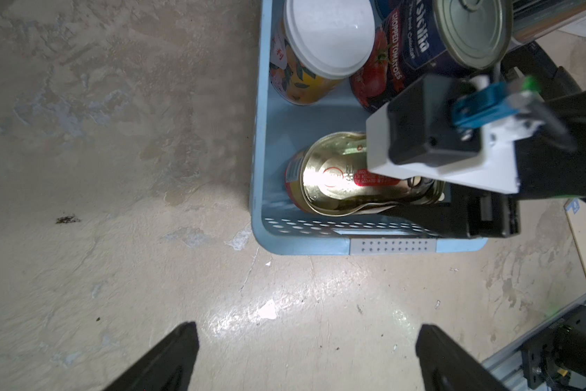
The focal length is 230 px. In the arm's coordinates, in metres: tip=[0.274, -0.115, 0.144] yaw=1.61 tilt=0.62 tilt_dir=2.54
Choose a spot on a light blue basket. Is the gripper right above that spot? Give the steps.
Light blue basket: pixel (361, 237)
Going straight down, the gripper lands at: (258, 264)
Gap right in the image ≈ 0.055 m
Gap up in the image ≈ 0.030 m
Image right, in the arm's axes = (cos(yaw), sin(yaw)) = (cos(1.61), sin(1.61)) = (-0.039, 0.999)
Image up, in the arm's axes = (-sin(yaw), cos(yaw)) = (-0.999, -0.039)
Move = gap right × image right + gap up × image up = 0.055 × (-0.039, 0.999) + 0.030 × (-0.999, -0.039) = (-0.032, 0.054) m
New position = tip + move = (0.274, -0.115) + (-0.032, 0.054) = (0.242, -0.061) m
Length of the move = √((-0.032)² + 0.054²) = 0.063 m
Lined up (within 0.02 m)? 0.063 ≥ 0.02, so no
